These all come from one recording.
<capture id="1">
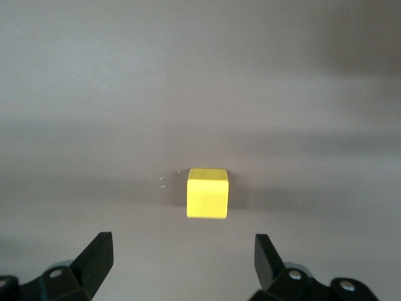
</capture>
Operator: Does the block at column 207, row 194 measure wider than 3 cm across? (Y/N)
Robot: Y.
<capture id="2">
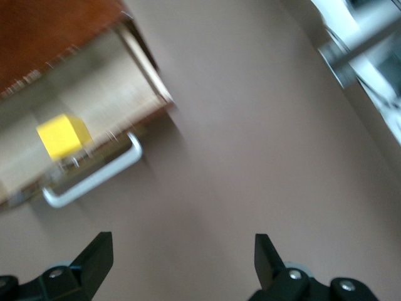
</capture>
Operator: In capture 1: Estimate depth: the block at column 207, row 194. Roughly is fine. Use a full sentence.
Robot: Seen from the camera, the block at column 207, row 194 lies at a depth of 29 cm.
